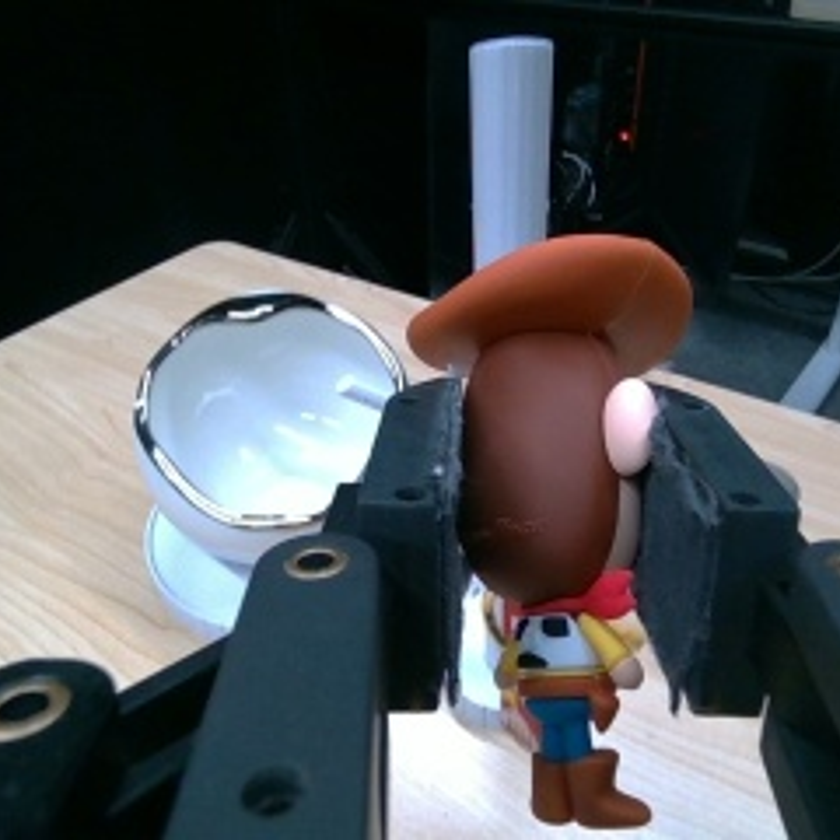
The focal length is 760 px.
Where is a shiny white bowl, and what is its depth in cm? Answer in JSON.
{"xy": [267, 383], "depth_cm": 40.7}
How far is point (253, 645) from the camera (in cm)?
6.0
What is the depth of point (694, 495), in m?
0.081
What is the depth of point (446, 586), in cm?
8.0
